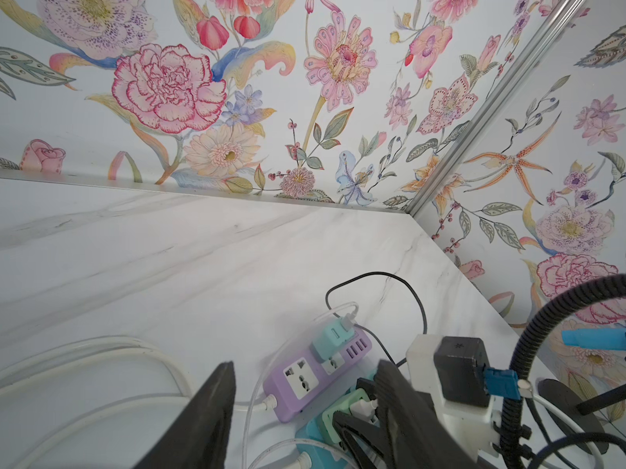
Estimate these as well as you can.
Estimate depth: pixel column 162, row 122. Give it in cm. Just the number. 42.7
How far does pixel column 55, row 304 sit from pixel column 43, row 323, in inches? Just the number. 0.8
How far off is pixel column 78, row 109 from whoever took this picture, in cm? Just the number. 36.9
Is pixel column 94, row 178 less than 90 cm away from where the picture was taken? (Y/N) Y
